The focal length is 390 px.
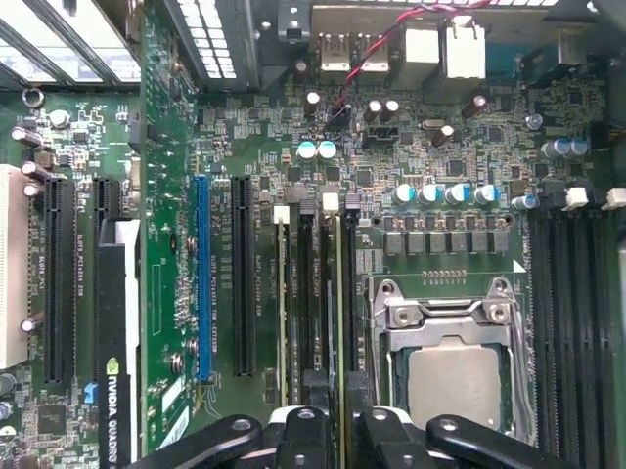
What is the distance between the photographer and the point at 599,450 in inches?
7.28

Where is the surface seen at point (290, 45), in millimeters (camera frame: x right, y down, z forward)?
(-9, -89, 176)

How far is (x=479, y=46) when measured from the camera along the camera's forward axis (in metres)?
0.16

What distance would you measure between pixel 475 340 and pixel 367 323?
0.167 ft

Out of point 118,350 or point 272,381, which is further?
point 272,381

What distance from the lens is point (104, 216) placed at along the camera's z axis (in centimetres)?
16.8

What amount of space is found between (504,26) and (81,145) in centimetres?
19.8

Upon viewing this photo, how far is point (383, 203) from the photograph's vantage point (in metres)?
0.19

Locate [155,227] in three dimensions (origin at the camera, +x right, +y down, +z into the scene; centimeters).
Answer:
(-4.7, -0.4, 11.5)

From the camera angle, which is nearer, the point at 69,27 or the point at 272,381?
the point at 69,27

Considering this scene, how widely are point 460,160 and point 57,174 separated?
0.625ft

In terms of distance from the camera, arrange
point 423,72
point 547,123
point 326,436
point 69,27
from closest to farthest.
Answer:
point 326,436 < point 69,27 < point 423,72 < point 547,123

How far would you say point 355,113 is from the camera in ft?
0.61

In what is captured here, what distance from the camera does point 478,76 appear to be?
16.2 centimetres

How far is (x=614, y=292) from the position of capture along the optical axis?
0.19 metres

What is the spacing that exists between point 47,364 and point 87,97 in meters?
0.12

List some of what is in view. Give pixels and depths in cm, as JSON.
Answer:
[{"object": "silver processor socket", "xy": [455, 382], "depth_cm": 17.7}]

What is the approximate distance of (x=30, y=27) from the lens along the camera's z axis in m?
0.14
